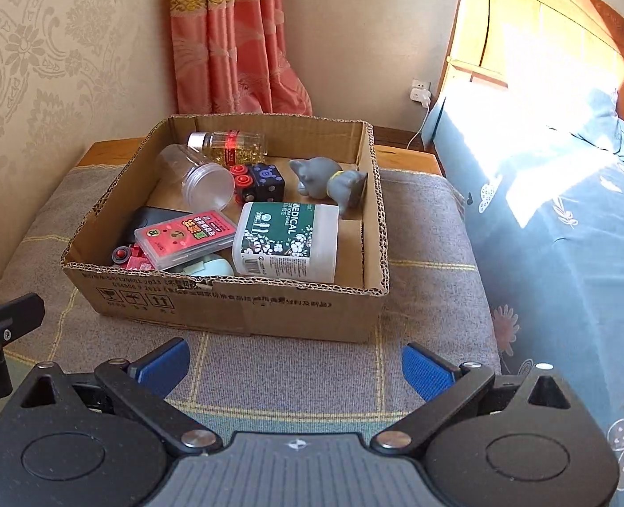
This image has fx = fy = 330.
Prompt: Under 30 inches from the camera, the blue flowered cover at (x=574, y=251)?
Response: yes

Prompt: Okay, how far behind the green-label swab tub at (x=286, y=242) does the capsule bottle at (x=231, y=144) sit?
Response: 3.9 inches

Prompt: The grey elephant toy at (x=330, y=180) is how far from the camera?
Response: 12.8 inches

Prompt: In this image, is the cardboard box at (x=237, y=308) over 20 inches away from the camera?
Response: no

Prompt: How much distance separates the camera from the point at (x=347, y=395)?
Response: 9.5 inches

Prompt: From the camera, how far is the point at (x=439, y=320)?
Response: 11.4 inches

